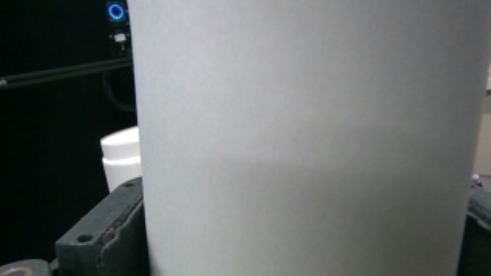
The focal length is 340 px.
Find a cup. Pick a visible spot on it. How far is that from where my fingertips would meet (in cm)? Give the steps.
Where the fingertips would meet: at (291, 188), depth ~ 11.2 cm
Cup: at (309, 170), depth ~ 5.3 cm
Forward = object depth - fingertip depth = 5.3 - 11.2 = -5.9 cm
Right of the fingertips ~ -0.2 cm
Down from the fingertips ~ -0.6 cm
Total distance = sqrt(forward**2 + right**2 + down**2) = sqrt((-5.9)**2 + (-0.2)**2 + (-0.6)**2) = 5.9 cm
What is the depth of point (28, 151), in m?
1.191
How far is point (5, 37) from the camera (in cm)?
109.4
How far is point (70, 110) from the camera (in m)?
1.279
